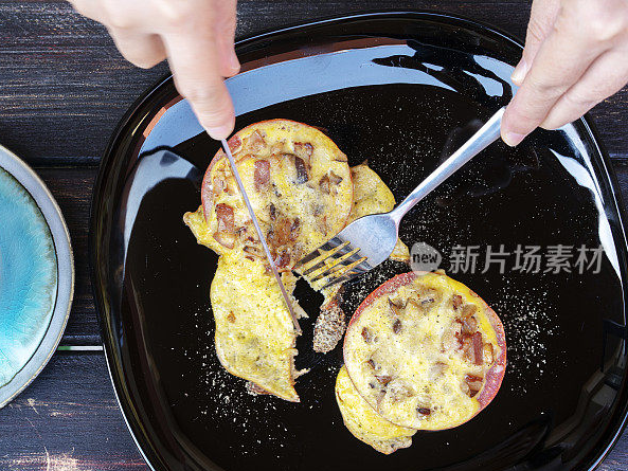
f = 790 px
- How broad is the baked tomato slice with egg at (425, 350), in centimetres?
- 7.4 centimeters.
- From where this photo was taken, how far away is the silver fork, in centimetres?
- 38.1 centimeters.
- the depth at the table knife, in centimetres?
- 36.6 centimeters.
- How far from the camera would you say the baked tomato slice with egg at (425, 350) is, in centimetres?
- 37.6 centimeters.
